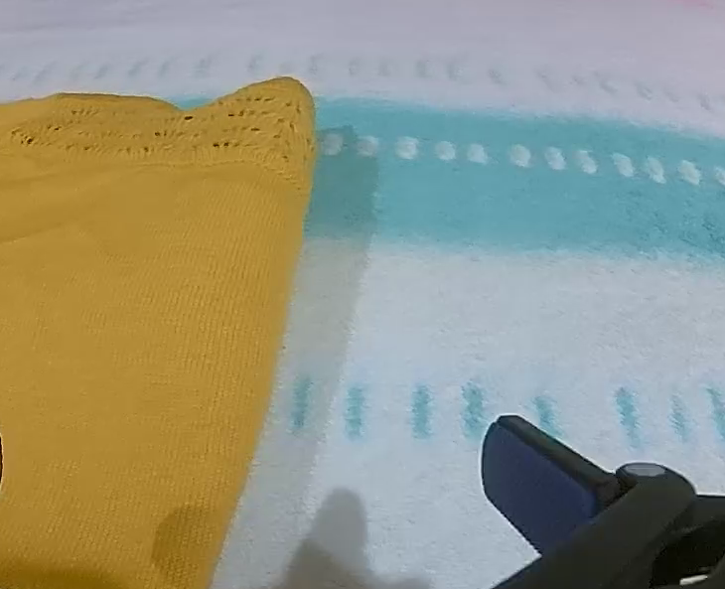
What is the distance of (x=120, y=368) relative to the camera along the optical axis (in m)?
0.217

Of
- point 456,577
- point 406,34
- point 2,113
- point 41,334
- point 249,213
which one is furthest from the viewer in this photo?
point 406,34

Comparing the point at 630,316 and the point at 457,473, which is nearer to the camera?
the point at 457,473

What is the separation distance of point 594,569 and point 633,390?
172 millimetres

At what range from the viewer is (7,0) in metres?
0.459

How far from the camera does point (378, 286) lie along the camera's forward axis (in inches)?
10.32

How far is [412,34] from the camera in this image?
40.5 cm

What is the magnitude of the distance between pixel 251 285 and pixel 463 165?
0.391ft

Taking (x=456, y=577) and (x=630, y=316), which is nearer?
(x=456, y=577)

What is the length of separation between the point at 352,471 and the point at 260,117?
174 millimetres

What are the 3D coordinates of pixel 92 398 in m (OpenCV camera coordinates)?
(-0.079, 0.032, 0.208)

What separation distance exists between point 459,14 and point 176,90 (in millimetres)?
183

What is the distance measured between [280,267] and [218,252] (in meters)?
0.023

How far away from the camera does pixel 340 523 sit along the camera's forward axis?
0.198 metres

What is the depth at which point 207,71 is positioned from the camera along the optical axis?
37.2 centimetres

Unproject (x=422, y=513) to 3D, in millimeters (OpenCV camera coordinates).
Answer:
(18, 61, 201)

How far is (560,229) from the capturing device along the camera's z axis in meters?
0.286

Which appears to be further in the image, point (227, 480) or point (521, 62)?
point (521, 62)

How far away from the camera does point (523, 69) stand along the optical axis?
0.378 meters

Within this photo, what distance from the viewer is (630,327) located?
25.2cm

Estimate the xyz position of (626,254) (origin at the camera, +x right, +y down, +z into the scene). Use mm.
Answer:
(104, -15, 278)

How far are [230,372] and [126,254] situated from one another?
0.070 m

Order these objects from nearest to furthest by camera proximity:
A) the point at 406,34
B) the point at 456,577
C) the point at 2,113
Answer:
the point at 456,577 < the point at 2,113 < the point at 406,34
